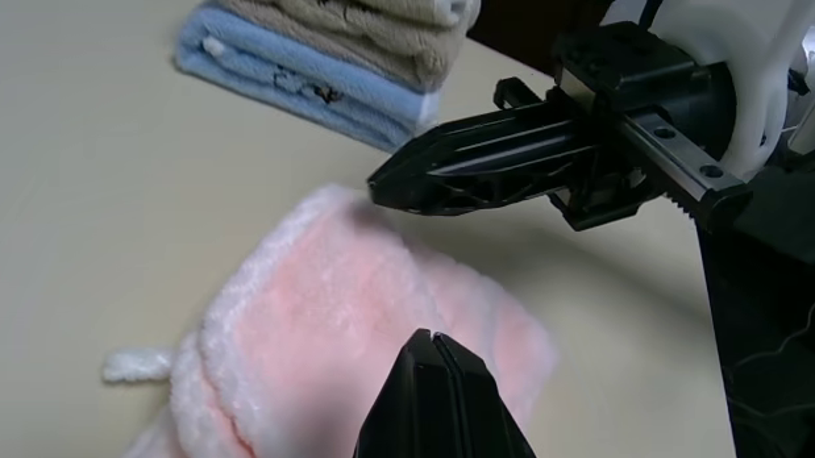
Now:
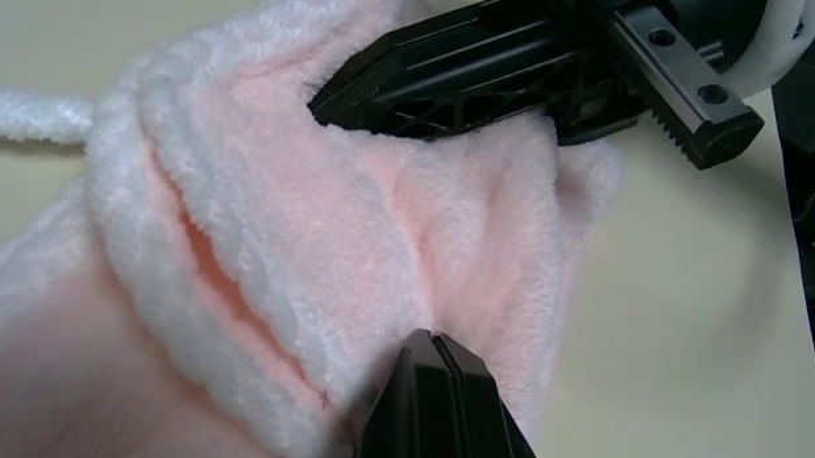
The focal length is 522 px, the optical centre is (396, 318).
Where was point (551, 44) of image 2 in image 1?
moved
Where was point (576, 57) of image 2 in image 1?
moved
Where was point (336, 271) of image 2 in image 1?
hidden
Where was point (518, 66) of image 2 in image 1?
moved
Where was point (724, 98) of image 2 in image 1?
moved
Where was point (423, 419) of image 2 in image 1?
on the gripper
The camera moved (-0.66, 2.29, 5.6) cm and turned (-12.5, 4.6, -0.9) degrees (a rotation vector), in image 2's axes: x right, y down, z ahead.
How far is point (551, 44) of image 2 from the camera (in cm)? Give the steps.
In image 1: it moved, so can't triangulate
Depth ≈ 15.7 cm
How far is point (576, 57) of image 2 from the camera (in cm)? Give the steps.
In image 1: it moved, so can't triangulate
Depth ≈ 15.7 cm
